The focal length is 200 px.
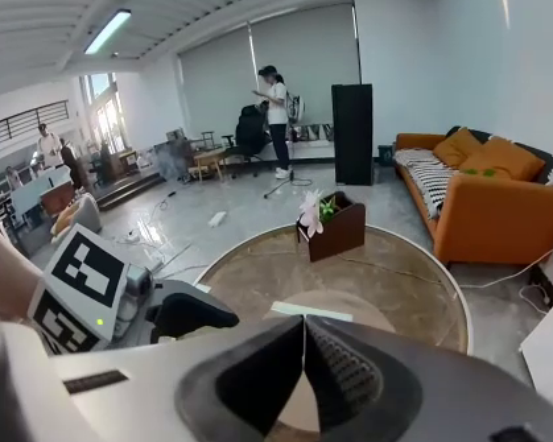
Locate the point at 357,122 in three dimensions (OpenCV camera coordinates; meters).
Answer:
(0.795, -1.014, 1.794)

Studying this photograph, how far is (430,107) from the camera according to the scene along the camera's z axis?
6.808 feet

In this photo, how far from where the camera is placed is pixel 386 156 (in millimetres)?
2602

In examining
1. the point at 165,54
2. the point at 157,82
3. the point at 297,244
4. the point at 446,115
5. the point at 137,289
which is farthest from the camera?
the point at 157,82

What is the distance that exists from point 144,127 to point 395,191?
565.7cm

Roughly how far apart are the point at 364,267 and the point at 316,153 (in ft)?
9.948

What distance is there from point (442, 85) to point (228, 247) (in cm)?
333.0

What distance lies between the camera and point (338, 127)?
74.56 inches

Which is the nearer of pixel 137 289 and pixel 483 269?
pixel 137 289

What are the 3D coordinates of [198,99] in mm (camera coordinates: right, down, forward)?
(-1659, -2476, 3696)

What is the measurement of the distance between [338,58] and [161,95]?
3.795 metres

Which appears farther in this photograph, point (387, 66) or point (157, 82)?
point (157, 82)

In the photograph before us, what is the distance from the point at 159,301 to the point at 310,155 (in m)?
3.381

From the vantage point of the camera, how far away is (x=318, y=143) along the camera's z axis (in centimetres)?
311.4

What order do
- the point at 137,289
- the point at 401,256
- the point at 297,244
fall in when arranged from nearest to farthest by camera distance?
the point at 137,289, the point at 401,256, the point at 297,244

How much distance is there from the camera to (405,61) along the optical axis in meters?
1.962

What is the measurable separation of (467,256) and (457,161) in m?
0.865

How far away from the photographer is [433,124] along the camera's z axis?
7.067 ft

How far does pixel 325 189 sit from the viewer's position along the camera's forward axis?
220.7 cm

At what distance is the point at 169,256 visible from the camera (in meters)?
1.540

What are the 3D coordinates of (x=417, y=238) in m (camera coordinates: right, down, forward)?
(0.957, 0.120, 1.157)

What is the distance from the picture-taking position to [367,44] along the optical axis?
2084mm

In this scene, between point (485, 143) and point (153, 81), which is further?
point (153, 81)
